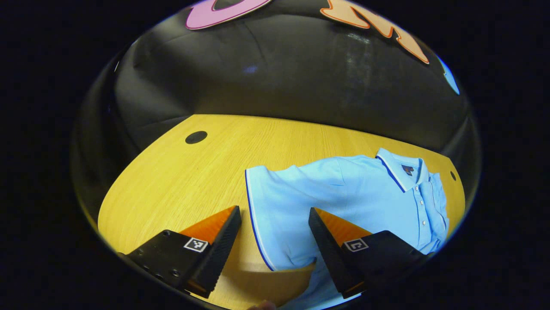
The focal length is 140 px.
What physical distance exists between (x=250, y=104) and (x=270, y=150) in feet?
0.549

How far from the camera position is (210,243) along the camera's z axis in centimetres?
7.2

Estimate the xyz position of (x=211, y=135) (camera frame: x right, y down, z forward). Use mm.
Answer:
(-132, -52, 265)

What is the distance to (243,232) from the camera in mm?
124

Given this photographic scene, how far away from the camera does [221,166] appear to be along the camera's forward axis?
7.59 inches

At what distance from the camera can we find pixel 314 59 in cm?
19.9

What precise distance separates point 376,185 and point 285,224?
0.497 ft

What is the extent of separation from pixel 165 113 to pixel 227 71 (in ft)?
0.915

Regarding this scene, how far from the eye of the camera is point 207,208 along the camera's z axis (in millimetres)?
137

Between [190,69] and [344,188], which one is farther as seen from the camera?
[190,69]

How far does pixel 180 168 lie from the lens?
0.614ft

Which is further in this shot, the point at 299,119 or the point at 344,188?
the point at 299,119

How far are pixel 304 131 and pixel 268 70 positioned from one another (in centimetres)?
16.9

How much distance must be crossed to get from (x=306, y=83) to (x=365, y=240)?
0.302 metres

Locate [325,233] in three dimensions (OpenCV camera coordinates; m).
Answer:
(0.041, 0.070, 0.090)

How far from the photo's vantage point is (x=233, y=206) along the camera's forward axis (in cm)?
13.5

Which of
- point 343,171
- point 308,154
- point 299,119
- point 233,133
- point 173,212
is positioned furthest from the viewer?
point 299,119

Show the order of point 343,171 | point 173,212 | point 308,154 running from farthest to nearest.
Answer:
point 308,154
point 343,171
point 173,212

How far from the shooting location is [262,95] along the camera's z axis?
0.941 ft

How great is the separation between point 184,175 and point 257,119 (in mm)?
222

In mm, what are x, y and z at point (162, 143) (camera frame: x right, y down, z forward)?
(-266, -36, 244)

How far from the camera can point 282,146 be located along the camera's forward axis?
9.24 inches

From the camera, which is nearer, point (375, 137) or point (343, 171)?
point (343, 171)
